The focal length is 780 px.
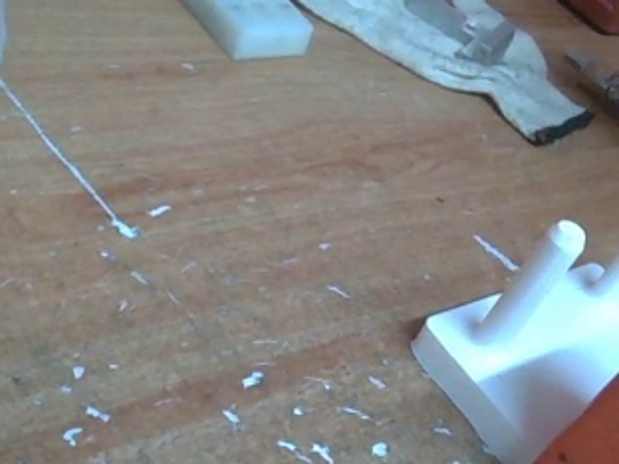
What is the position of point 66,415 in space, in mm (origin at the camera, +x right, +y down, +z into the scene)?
(-72, 55, 229)

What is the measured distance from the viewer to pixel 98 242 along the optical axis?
0.942 feet

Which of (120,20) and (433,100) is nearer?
(120,20)

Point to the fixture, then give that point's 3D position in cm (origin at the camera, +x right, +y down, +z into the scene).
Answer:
(504, 369), at (7.3, 5.2, 28.3)

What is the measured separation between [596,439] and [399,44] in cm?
31.4

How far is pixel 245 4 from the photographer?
1.391 ft

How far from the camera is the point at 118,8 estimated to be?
41.2 centimetres

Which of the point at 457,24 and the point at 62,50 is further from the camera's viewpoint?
the point at 457,24

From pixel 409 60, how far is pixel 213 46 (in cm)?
12.3

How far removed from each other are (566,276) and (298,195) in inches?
4.93

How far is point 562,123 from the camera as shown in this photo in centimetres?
47.4

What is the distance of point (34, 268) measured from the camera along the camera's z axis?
10.57 inches

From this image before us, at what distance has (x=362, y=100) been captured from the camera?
431mm

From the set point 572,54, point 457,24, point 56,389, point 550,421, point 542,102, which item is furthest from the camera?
point 572,54

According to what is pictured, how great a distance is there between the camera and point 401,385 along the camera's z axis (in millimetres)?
282

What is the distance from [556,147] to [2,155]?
12.29 inches

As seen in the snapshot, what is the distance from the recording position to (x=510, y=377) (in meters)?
0.281

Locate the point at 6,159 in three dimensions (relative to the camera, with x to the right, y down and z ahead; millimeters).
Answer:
(-114, -26, 305)
